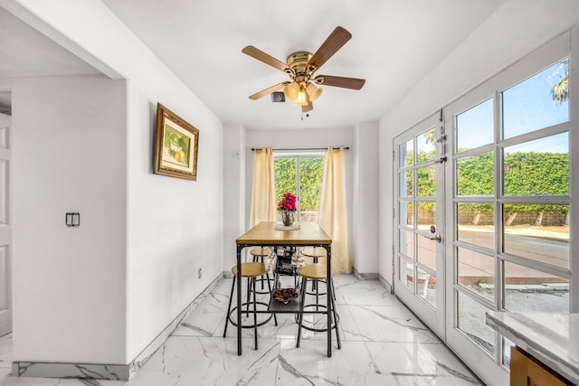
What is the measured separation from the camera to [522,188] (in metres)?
1.39

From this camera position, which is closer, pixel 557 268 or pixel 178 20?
pixel 557 268

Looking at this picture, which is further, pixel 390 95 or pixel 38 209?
pixel 390 95

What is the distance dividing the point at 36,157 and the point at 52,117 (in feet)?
0.98

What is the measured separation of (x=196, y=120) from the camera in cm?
282

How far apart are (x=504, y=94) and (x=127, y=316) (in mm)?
2836

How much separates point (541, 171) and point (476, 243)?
65cm

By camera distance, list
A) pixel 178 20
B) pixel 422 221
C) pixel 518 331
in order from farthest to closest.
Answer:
pixel 422 221, pixel 178 20, pixel 518 331

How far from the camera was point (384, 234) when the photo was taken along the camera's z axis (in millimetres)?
3447

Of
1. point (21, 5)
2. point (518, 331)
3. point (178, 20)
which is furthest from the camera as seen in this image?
point (178, 20)

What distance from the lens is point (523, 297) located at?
1.40 m

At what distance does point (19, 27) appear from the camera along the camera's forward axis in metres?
1.35

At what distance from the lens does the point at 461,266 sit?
6.17 ft

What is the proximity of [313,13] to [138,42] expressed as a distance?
1.26 m

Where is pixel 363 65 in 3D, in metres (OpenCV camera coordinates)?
(0.64, -1.10, 2.12)

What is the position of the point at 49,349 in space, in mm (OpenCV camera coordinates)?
(-1650, 1075, 1683)

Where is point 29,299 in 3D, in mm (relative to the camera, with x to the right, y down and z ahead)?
(-1780, 731, 1677)

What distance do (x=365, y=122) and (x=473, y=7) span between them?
86.5 inches

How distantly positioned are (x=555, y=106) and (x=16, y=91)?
10.7ft

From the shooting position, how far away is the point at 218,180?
3617 millimetres

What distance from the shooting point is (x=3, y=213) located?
2.15 m

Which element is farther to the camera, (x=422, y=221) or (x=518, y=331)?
(x=422, y=221)

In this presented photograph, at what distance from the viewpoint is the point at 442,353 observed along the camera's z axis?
196cm
